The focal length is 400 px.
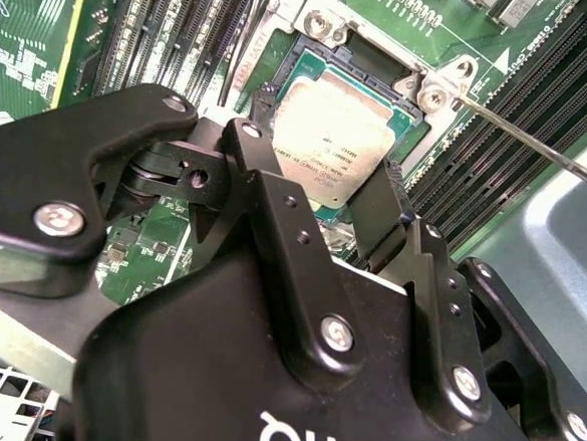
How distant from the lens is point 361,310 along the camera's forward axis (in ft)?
0.280

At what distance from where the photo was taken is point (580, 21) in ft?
0.401

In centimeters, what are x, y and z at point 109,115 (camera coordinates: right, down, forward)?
(-4.2, -2.4, 9.0)

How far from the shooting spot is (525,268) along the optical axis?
157 mm

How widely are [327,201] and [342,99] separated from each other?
0.040 metres

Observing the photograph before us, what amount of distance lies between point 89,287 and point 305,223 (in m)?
0.044

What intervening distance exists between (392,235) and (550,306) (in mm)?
67

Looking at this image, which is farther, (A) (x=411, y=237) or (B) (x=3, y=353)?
(A) (x=411, y=237)

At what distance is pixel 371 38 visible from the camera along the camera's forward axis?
0.123 metres

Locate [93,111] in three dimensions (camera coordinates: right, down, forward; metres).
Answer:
(-0.044, -0.024, 0.088)

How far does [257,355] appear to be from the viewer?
66 millimetres

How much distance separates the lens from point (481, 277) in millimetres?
119

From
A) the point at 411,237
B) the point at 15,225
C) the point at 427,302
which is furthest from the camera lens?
the point at 411,237

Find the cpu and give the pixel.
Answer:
[329,137]

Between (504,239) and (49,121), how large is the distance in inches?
6.65

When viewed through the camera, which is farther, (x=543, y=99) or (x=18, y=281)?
(x=543, y=99)

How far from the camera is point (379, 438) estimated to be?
0.064 metres

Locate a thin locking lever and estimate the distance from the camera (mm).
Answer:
(523,137), 106 mm

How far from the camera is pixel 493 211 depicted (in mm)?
167
